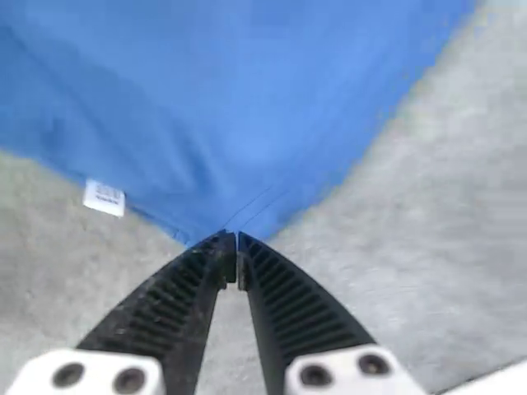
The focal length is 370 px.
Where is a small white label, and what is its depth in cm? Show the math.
Pixel: (104, 198)
Edges: (84, 191), (125, 205)
Size in the image = sqrt((125 - 84)**2 + (205 - 191)**2) = 43 px
Real size ~ 1.9 cm
Depth = focal length * real size / size in the image = 370 * 1.9 / 43 = 16.3 cm
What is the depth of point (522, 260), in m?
0.187
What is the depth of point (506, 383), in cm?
21.0
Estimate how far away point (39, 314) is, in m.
0.207
